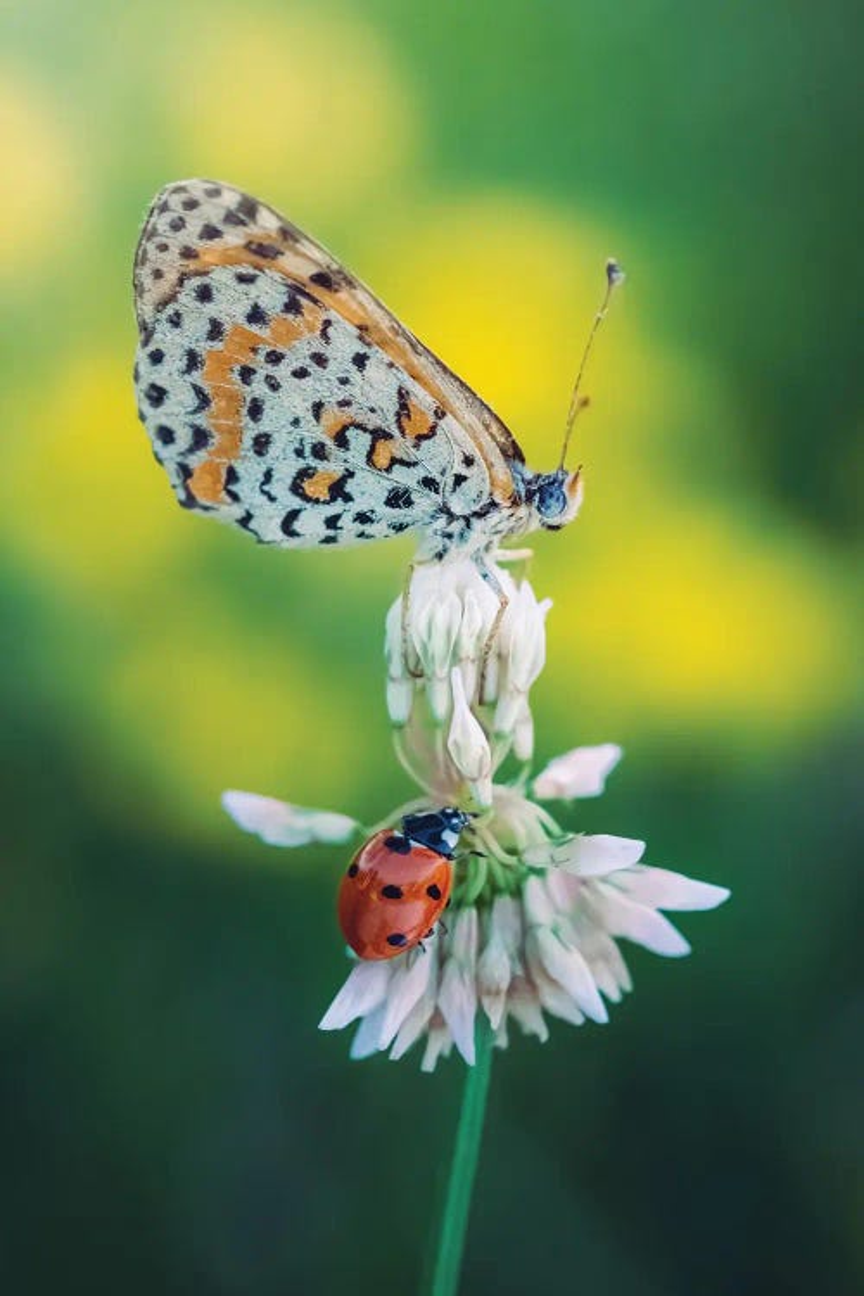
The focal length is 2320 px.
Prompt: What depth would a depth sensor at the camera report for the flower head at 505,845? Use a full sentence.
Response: The distance from the camera to the flower head at 505,845 is 4.1in.

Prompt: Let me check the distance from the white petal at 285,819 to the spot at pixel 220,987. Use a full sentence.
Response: Measured point to point, the white petal at 285,819 and the spot at pixel 220,987 are 1.6in apart.

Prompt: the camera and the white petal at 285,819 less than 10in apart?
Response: yes

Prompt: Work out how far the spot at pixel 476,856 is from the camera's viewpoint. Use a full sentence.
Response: The spot at pixel 476,856 appears at a camera distance of 4.0in.

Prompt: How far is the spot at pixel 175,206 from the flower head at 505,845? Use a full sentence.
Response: The distance from the spot at pixel 175,206 to the flower head at 505,845 is 1.3in.

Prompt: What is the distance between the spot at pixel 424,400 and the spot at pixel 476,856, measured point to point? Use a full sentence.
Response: The spot at pixel 476,856 lies at a distance from the spot at pixel 424,400 of about 0.8in.

